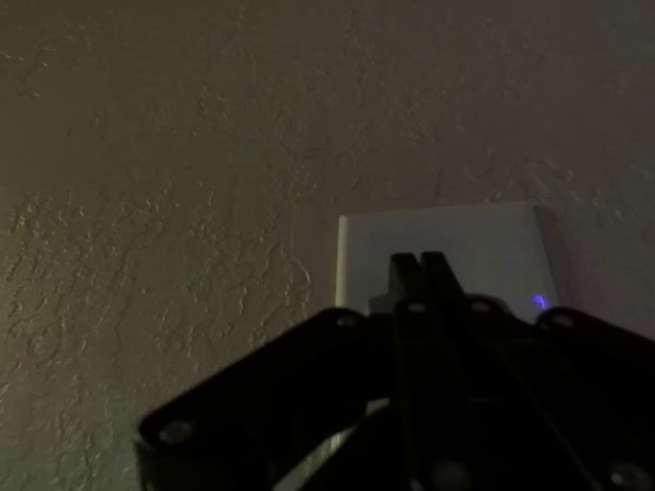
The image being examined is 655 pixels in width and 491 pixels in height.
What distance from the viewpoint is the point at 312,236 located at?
22.0 cm

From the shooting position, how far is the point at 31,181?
0.28 m

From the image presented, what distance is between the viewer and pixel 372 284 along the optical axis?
20.1cm

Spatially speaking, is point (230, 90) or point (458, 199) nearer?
point (458, 199)

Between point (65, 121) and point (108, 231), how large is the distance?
107 mm

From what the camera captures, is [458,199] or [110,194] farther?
[110,194]

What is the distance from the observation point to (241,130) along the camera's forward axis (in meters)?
0.27

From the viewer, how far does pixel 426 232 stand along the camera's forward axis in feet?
0.69

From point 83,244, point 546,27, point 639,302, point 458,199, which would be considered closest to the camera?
point 639,302

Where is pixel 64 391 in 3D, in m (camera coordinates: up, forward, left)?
(-0.057, 0.197, 0.103)

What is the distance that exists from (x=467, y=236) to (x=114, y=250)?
6.34 inches

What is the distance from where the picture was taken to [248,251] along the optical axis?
0.22m

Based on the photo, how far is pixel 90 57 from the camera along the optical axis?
34.7cm

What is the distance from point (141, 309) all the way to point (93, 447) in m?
0.06

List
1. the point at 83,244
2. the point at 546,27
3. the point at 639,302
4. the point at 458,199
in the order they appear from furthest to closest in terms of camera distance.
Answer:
1. the point at 546,27
2. the point at 83,244
3. the point at 458,199
4. the point at 639,302

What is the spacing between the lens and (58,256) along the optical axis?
24.0 cm

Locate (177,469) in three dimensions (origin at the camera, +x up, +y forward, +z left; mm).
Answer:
(-35, 78, 24)

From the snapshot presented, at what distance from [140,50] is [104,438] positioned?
0.856ft

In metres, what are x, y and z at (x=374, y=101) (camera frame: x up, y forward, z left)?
(0.077, 0.266, -0.025)

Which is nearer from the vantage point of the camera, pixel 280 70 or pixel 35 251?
pixel 35 251

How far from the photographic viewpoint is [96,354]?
0.668ft

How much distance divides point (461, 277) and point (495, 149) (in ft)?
0.24

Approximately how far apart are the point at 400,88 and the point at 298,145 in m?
0.06
